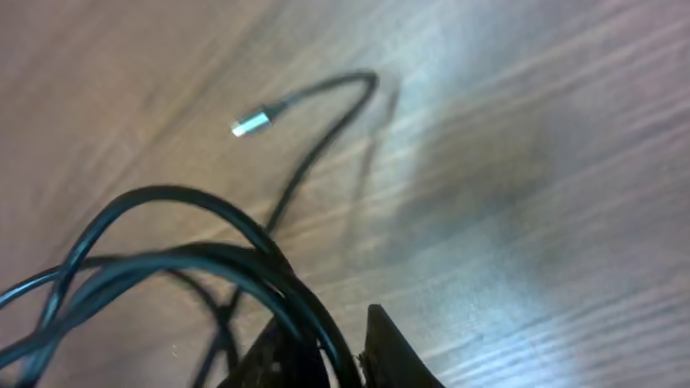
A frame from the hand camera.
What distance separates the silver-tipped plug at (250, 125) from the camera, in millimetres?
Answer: Approximately 267 mm
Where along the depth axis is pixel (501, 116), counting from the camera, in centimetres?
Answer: Approximately 21.8 cm
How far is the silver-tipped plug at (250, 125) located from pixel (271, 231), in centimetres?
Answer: Approximately 8.5 cm
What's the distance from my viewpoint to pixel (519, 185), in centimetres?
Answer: Approximately 22.3 cm
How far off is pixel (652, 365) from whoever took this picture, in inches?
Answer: Approximately 8.8 in
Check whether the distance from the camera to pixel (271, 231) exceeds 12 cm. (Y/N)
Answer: Y
